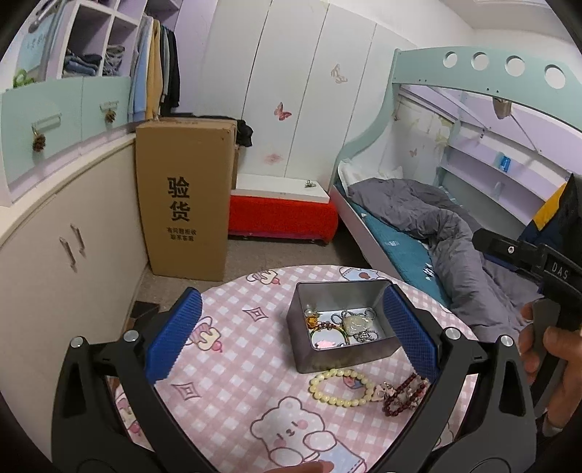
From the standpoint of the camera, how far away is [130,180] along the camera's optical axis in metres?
0.779

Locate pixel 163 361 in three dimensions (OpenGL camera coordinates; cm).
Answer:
(-5.0, -5.2, -6.3)

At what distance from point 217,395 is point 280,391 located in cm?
7.0

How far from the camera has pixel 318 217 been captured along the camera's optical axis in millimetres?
1526

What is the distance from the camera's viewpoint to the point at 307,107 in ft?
4.759

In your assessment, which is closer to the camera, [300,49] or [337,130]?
[300,49]

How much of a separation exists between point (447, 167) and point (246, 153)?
6.151 feet

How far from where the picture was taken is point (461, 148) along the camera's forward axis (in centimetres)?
160.3

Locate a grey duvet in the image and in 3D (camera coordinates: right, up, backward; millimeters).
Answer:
(436, 225), at (796, -2, -1070)

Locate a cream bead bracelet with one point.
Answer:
[342, 388]

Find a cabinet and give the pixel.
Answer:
(54, 254)

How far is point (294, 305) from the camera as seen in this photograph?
25.8cm

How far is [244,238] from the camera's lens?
1579mm

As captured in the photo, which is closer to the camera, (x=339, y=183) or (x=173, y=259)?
(x=173, y=259)

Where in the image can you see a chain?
(362,336)

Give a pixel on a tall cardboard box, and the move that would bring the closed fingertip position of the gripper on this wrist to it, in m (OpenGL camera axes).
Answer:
(183,196), offset (-0.486, 0.163, -0.785)

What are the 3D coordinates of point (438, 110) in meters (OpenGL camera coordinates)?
(1.338, 1.055, -1.544)

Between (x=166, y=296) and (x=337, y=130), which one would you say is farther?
(x=337, y=130)

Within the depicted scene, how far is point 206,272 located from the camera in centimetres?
116.5

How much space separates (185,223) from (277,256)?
694 millimetres

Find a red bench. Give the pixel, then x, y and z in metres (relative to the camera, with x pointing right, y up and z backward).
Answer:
(283, 214), at (-0.061, 0.069, -1.459)

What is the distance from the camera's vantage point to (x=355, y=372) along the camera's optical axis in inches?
8.90

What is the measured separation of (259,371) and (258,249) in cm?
132.0
